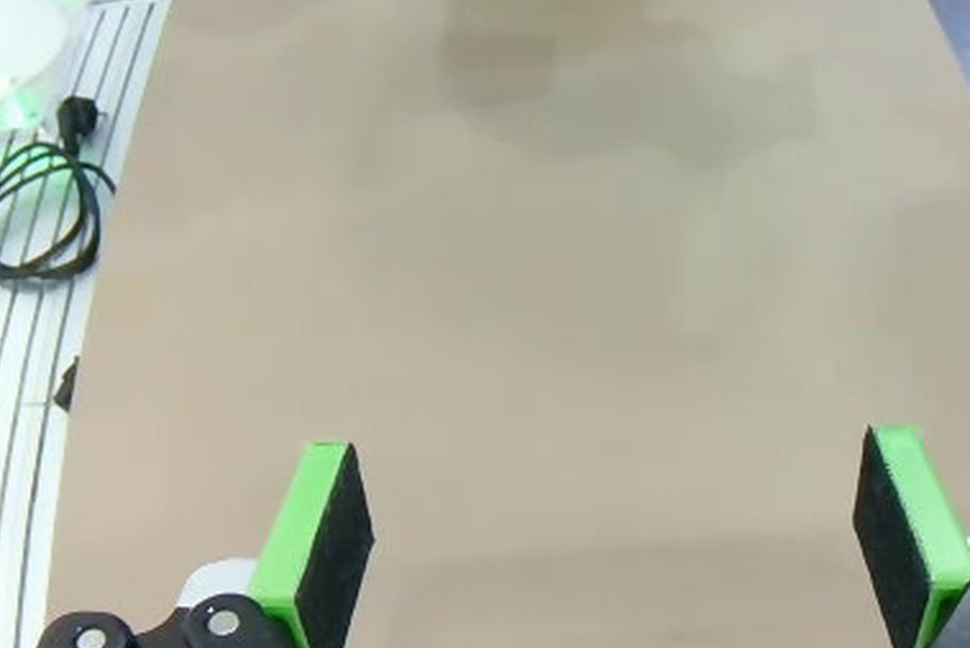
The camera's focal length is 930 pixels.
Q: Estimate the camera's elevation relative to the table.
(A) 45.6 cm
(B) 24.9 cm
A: A
